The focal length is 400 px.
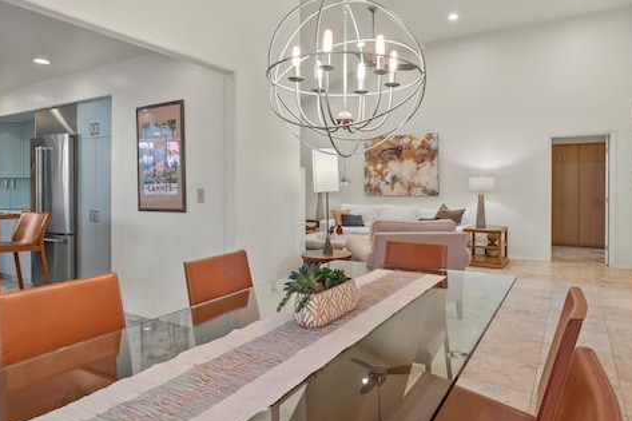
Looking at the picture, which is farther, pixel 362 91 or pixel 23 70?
pixel 23 70

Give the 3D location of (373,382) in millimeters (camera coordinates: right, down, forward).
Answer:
(174, 509, 1187)

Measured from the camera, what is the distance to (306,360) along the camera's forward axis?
1.23 metres

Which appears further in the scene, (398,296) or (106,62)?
(106,62)

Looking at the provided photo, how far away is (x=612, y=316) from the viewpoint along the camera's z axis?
354cm

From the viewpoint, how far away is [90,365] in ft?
4.38

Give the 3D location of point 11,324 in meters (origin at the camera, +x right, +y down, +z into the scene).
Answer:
(-0.99, 0.37, 1.41)

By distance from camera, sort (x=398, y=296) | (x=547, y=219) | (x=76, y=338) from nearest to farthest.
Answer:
(x=76, y=338) → (x=398, y=296) → (x=547, y=219)

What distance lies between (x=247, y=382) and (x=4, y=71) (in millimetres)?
5335

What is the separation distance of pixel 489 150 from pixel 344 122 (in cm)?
523

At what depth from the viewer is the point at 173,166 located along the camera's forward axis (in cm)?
372

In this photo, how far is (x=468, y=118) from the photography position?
6.91m

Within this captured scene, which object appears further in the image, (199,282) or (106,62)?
(106,62)

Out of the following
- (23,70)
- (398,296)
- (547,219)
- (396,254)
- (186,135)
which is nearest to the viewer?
(398,296)

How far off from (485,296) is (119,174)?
3693 mm

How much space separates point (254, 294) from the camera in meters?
2.14

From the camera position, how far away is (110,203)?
4381mm

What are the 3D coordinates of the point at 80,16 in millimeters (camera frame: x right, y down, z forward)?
(-1211, -1009, 2172)

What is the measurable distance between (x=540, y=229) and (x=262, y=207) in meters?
5.02

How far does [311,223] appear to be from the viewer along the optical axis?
308 inches

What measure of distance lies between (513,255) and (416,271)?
16.0ft

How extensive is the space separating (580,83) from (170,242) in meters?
6.34

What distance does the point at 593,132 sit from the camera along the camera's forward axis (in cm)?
579
